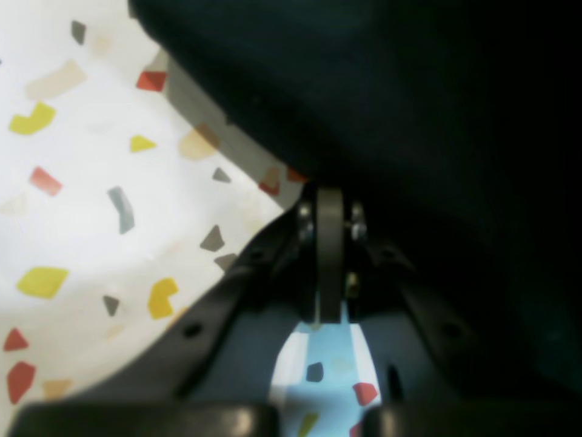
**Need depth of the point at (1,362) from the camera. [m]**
Roughly 0.109 meters

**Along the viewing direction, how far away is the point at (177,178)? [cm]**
Roughly 11.7 centimeters

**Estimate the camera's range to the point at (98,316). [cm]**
Roughly 11.2 centimeters

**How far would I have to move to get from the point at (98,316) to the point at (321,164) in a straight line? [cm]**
Roughly 8.8 centimeters

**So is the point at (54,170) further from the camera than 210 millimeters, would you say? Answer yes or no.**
No

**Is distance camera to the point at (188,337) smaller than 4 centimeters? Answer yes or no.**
No

